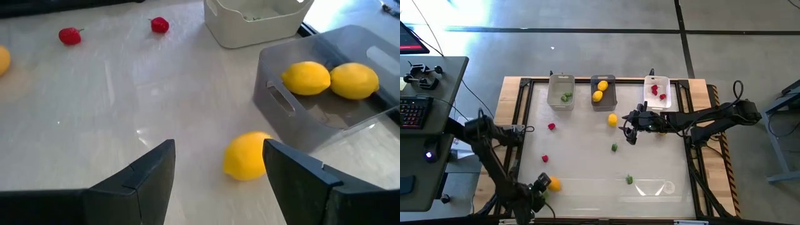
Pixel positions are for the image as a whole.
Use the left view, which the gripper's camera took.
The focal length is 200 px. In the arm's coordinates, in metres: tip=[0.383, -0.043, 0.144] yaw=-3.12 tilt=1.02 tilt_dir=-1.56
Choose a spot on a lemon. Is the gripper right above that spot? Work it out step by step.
Lemon: pixel (247, 155)
Spot straight below the gripper: (211, 209)
Error right in the image ≈ 0.037 m
Error up in the image ≈ 0.044 m
Image right, in the arm's axes = (cos(yaw), sin(yaw)) = (cos(-3.12), sin(-3.12)) = (-1.000, -0.022)
Image up, in the arm's axes = (-sin(yaw), cos(yaw)) = (0.022, -1.000)
Move = error right × image right + error up × image up = 0.037 × (-1.000, -0.022) + 0.044 × (0.022, -1.000) = (-0.036, -0.045) m
Target = tip + move = (0.383, -0.043) + (-0.036, -0.045) = (0.347, -0.088) m
Distance to move = √((-0.036)² + (-0.045)²) = 0.058 m
Lined up (within 0.02 m)? 0.058 ≥ 0.02, so no
